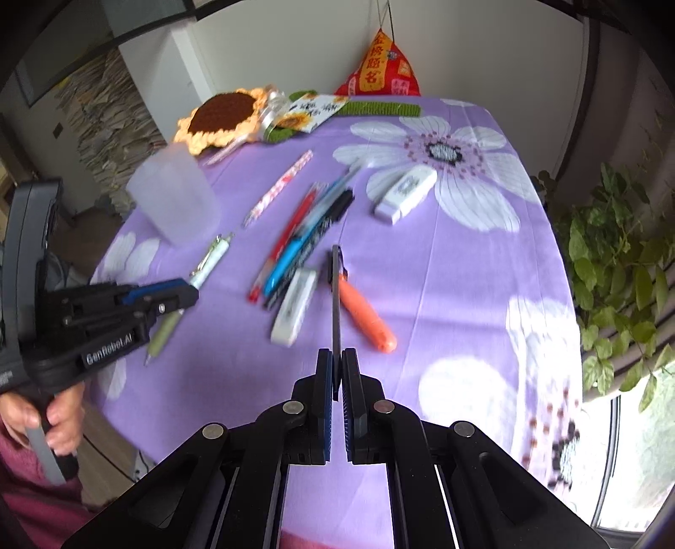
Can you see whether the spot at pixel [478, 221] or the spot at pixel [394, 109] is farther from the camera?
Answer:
The spot at pixel [394, 109] is more distant.
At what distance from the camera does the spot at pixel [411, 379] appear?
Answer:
I'd estimate 14.9 cm.
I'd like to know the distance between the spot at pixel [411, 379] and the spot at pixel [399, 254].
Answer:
roughly 9.6 cm
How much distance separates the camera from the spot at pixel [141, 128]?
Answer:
It's roughly 67.0 cm from the lens.
